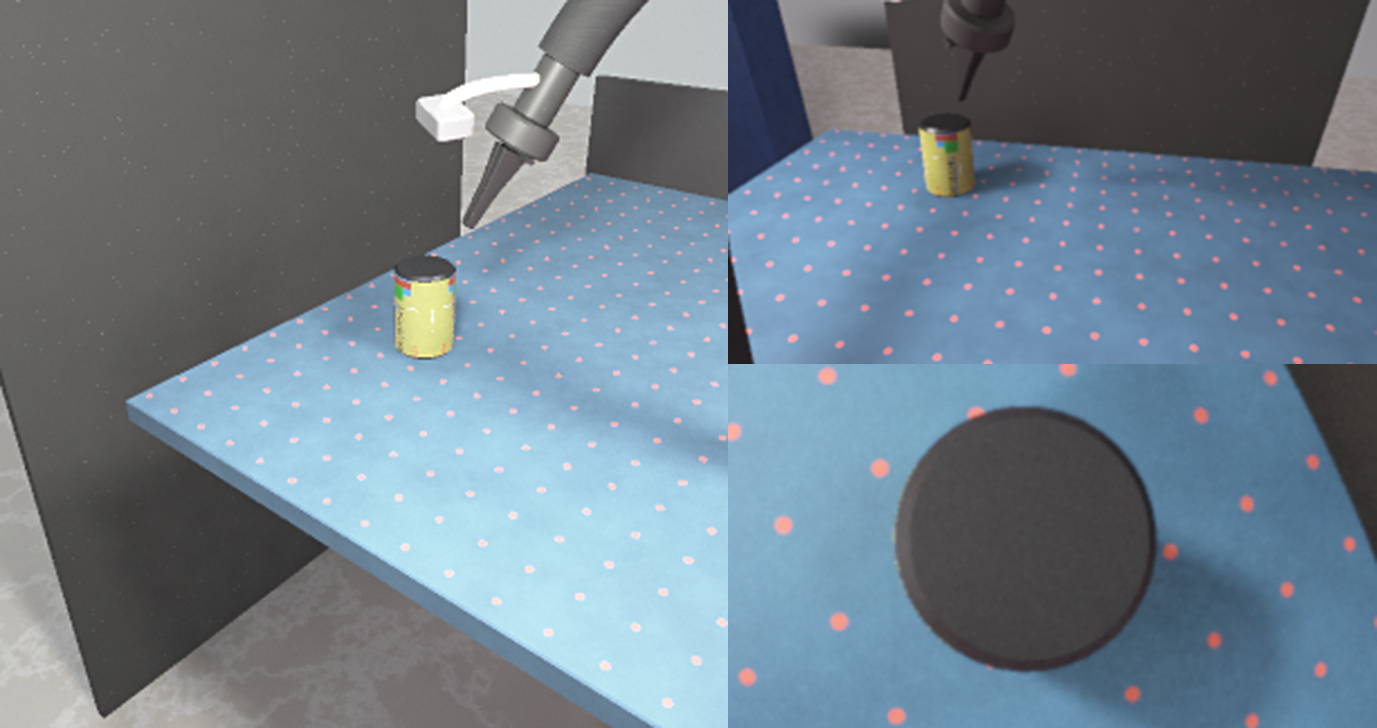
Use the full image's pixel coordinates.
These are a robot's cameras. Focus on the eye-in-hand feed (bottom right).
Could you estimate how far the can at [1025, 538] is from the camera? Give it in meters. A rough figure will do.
0.17 m
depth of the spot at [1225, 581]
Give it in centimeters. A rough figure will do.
31 cm
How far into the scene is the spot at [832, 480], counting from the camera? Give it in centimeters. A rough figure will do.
27 cm
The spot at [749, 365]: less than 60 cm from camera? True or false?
True
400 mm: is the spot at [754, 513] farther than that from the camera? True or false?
False
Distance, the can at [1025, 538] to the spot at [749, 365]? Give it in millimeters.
172 mm
